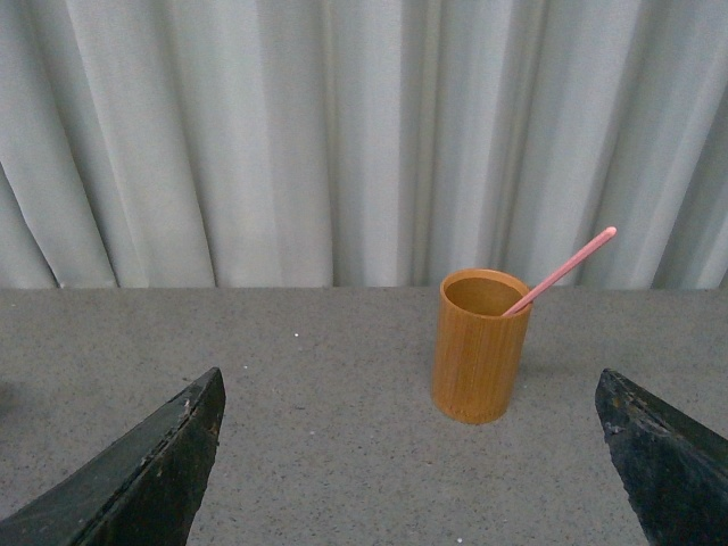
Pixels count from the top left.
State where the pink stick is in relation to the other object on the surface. The pink stick is inside the orange-brown cup, leaning against its rim.
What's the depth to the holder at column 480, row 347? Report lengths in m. Around 0.387 m
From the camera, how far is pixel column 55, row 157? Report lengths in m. Around 0.547 m
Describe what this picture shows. An orange-brown cylindrical cup with a pink stick leaning in it stands on a grey surface in front of a pale grey curtain, with two dark gripper fingers at the lower edges.
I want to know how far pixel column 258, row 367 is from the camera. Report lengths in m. Around 0.505 m
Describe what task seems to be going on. The gripper may be about to take the stick out of the cup or may have just put it in, but a single photo doesn't show which.
